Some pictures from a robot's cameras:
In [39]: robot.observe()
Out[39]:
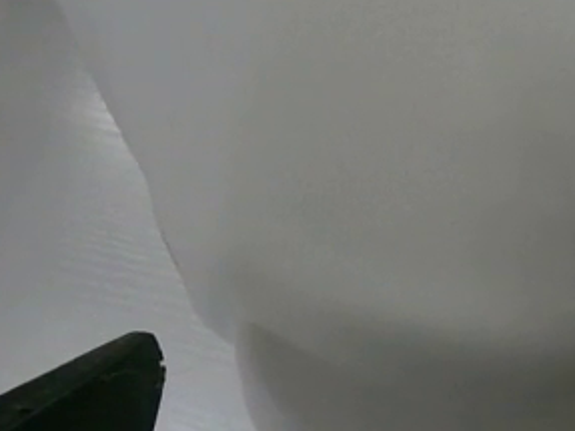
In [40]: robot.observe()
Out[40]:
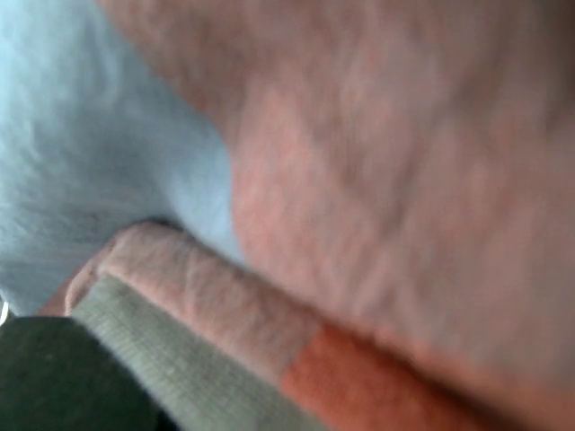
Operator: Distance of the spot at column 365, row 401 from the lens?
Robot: 2.7 centimetres
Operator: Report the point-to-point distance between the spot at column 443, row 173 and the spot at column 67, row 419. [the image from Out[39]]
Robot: 7.8 centimetres
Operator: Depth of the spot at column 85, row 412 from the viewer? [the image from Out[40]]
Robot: 2.9 centimetres
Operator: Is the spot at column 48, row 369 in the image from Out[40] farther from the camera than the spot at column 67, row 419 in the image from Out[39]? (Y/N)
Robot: N
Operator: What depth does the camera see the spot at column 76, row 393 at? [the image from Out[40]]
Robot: 3.0 centimetres
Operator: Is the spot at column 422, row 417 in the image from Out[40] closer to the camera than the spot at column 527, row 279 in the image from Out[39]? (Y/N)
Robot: Y
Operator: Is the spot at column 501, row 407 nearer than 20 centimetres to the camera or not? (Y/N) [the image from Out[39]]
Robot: Y
